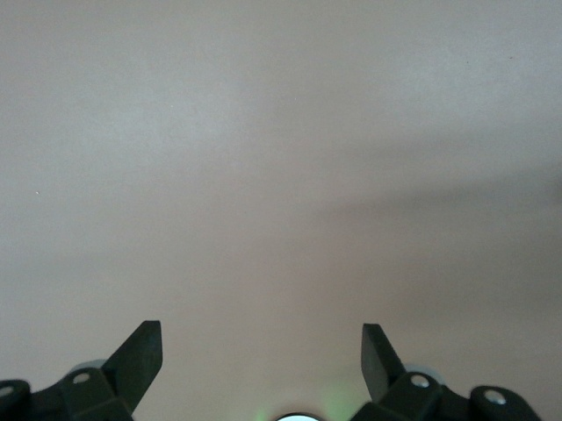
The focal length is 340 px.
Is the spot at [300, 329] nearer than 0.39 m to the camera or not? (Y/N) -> N.
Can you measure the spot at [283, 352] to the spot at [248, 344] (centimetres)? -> About 7.0 cm apart.
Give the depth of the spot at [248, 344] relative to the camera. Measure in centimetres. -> Close to 66.0 cm.
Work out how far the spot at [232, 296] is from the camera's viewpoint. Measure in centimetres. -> The camera is 63.7 cm from the spot at [232, 296].
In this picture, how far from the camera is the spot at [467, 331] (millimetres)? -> Depth: 653 mm.
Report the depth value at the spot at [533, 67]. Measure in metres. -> 0.544 m.
